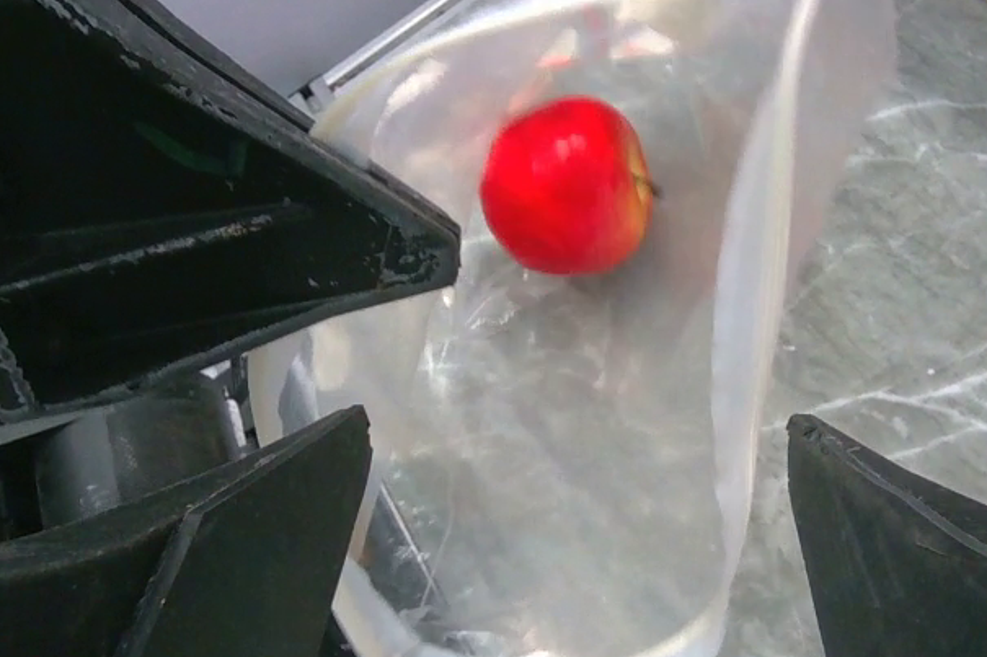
Distance from the claw tips to the red fruit is estimated at 6.1 inches.
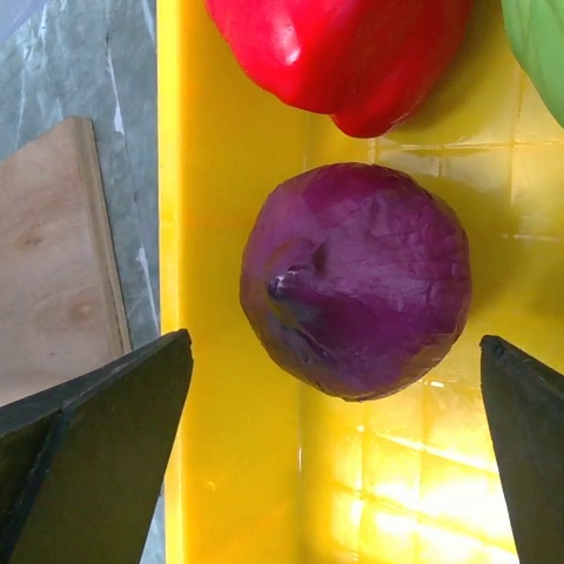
Distance from the claw tips to the purple toy cabbage is estimated at 0.9 inches.
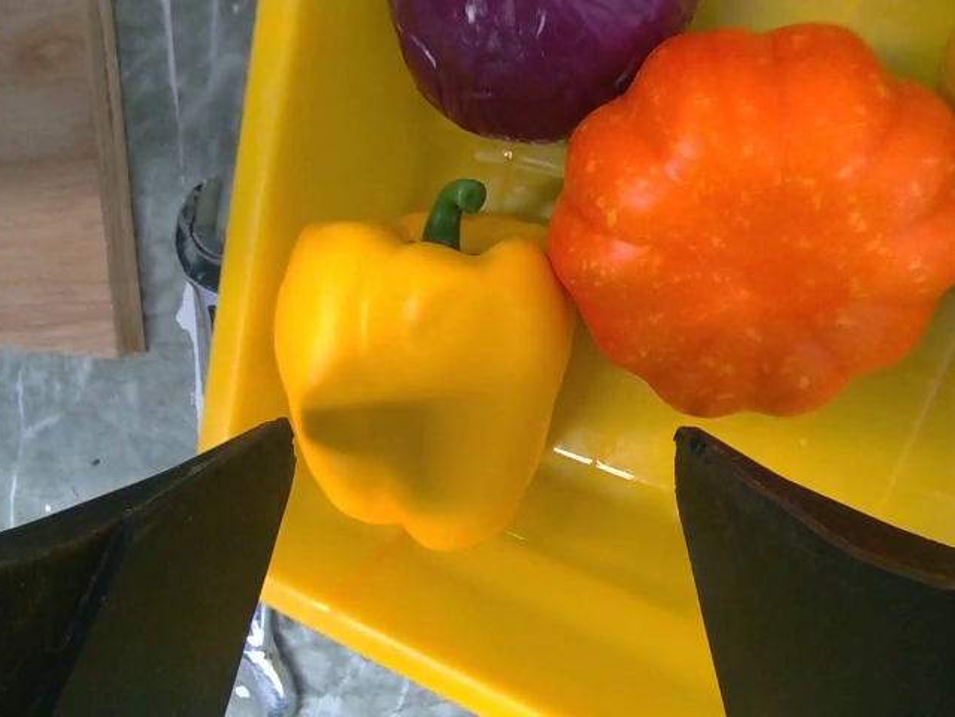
Distance from the claw tips to the yellow bell pepper is estimated at 1.2 inches.
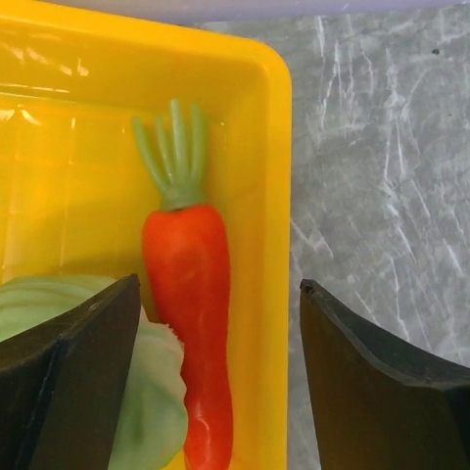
Distance from the claw tips to the carrot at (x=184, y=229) is estimated at 2.1 inches.
